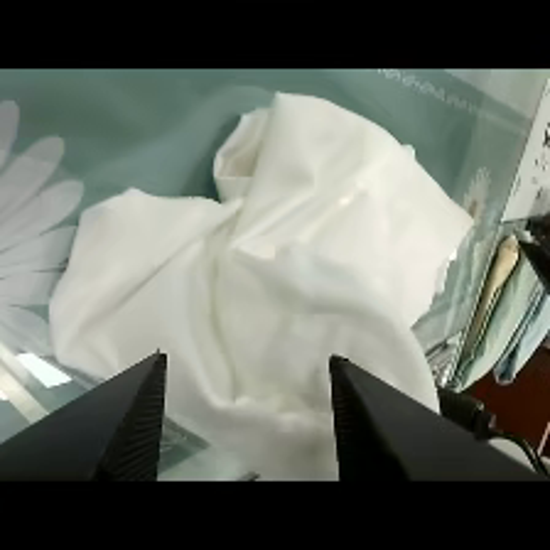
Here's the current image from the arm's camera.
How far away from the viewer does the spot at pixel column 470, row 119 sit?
I'd say 22.2 in.
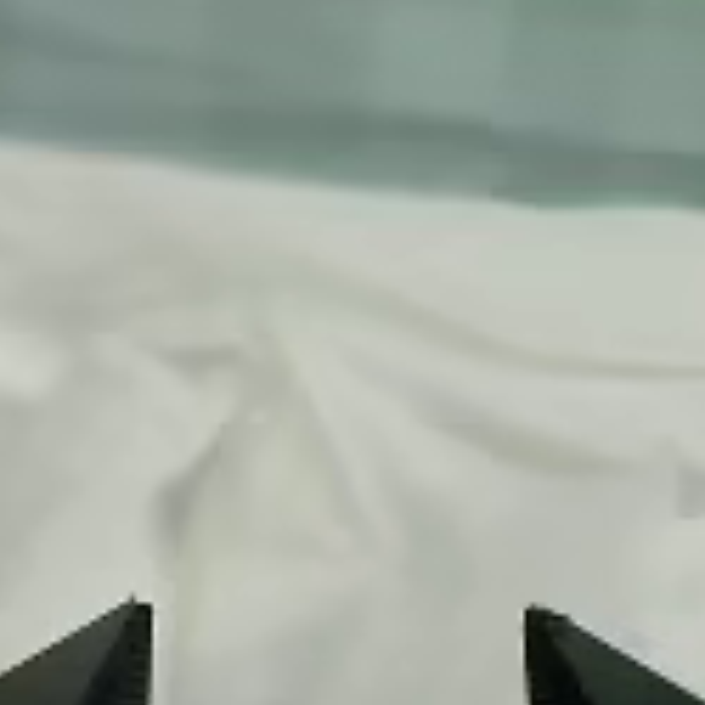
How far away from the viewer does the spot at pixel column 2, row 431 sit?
I'd say 10.0 in.
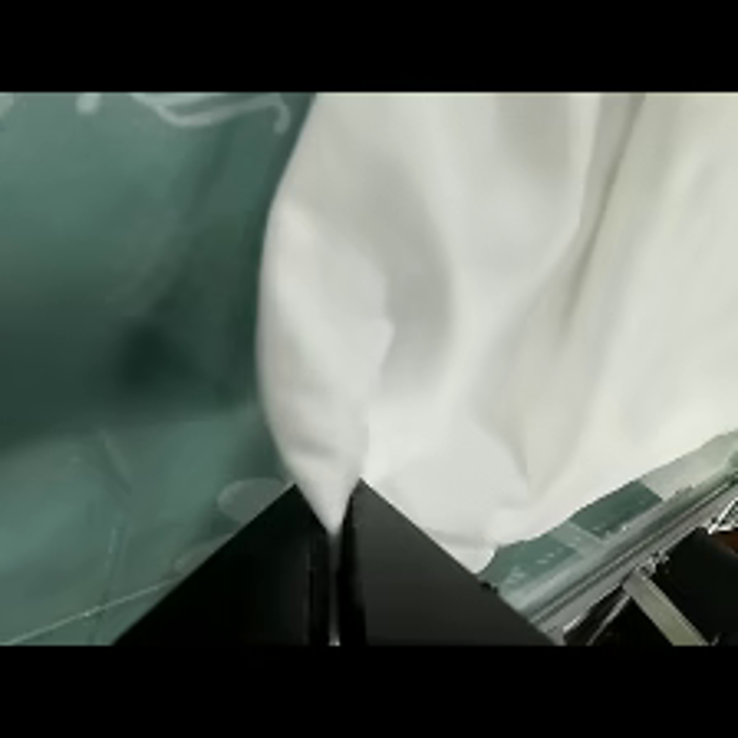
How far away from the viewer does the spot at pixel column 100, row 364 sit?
I'd say 5.6 in.
